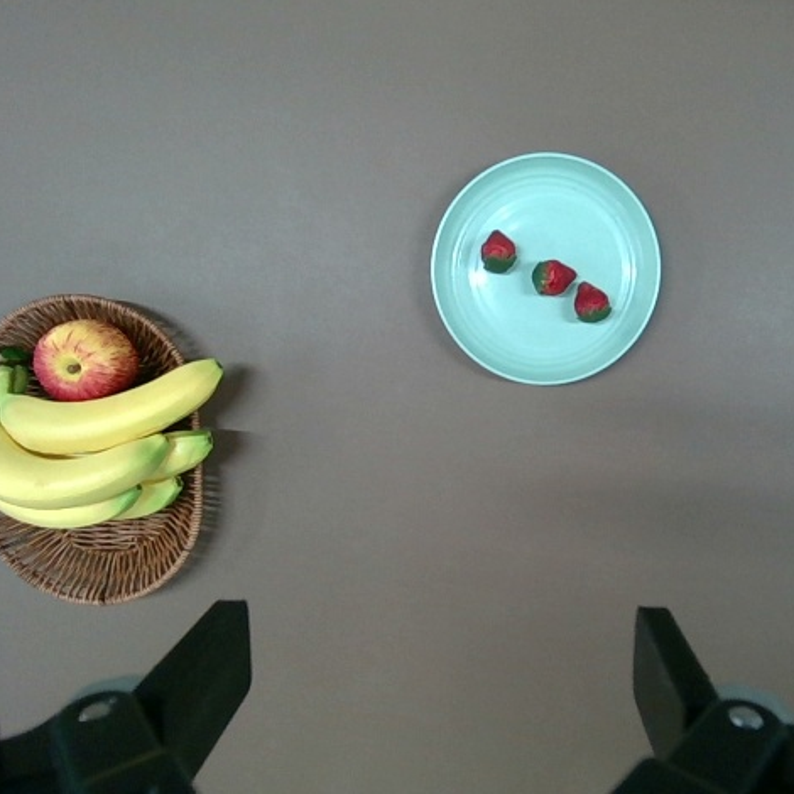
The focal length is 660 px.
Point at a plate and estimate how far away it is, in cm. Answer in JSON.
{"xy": [529, 338], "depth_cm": 59.1}
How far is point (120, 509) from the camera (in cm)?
54.2
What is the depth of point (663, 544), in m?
0.617
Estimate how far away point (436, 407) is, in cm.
60.3
